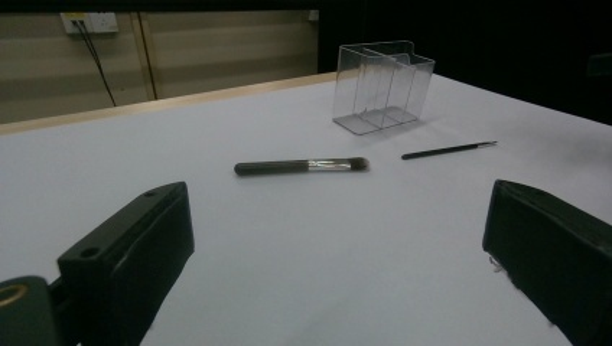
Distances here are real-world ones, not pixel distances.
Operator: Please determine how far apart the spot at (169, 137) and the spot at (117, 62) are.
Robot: 1190 millimetres.
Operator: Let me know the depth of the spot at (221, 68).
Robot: 1585 millimetres.
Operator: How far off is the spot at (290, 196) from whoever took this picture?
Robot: 292 millimetres.
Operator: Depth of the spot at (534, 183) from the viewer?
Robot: 338 millimetres.
